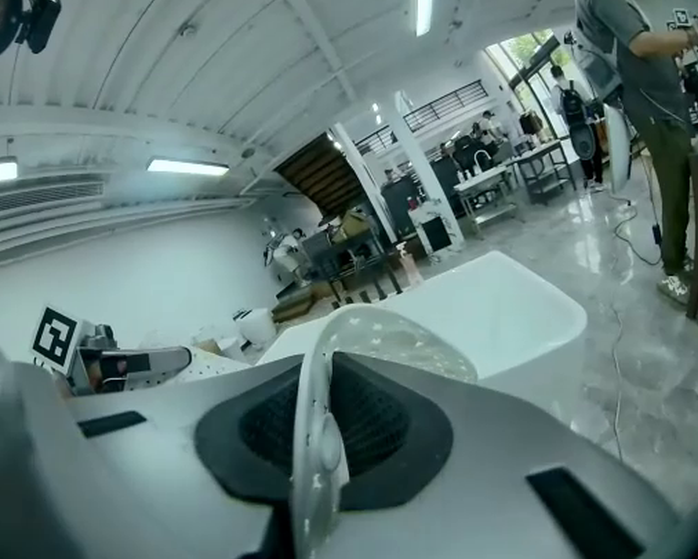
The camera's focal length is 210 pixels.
**Question:** What's the distance from my viewpoint to the point at [433, 196]?
**Answer:** 9.6 ft

**Question:** which is deeper the point at [428, 216] or the point at [231, 98]
**Answer:** The point at [428, 216]

**Question:** How far apart are the point at [353, 167] and the point at [495, 251] in real space, point to point?
**Answer:** 10.7 ft

